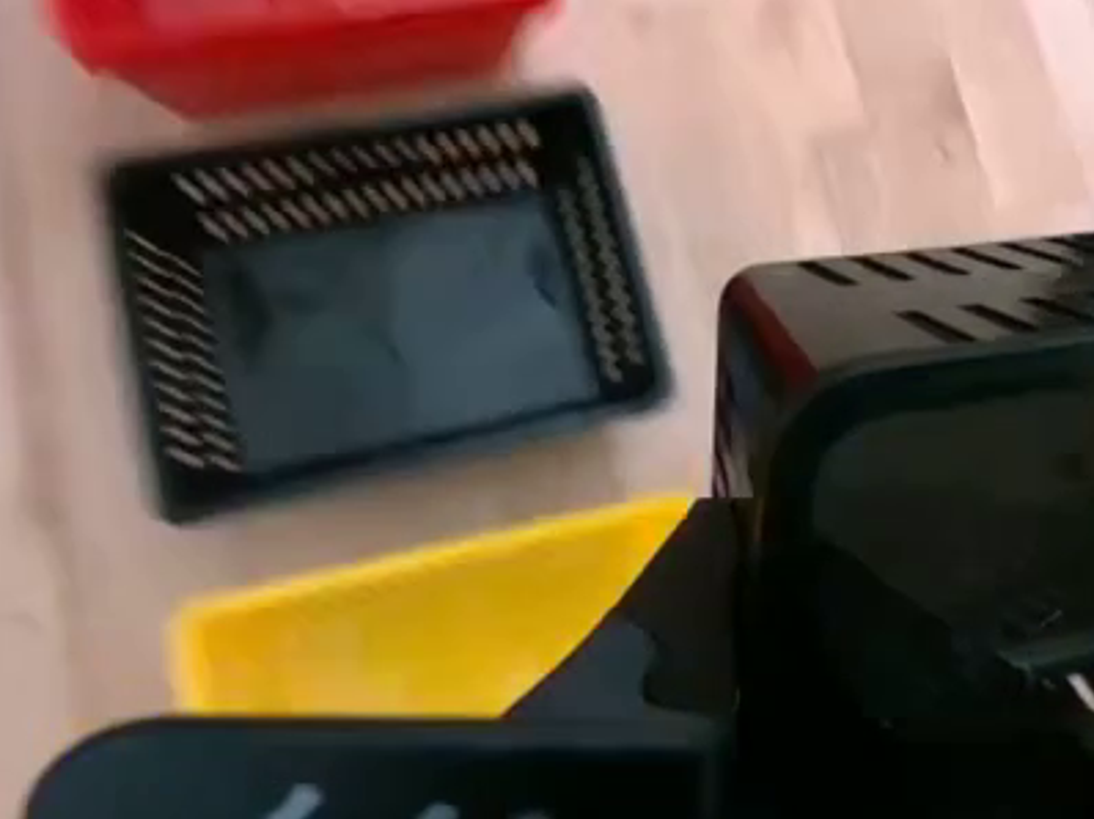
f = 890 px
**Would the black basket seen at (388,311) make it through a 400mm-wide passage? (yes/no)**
yes

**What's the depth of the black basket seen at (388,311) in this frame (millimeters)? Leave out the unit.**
316

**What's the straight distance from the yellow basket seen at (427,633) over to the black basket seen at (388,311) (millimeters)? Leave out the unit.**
112

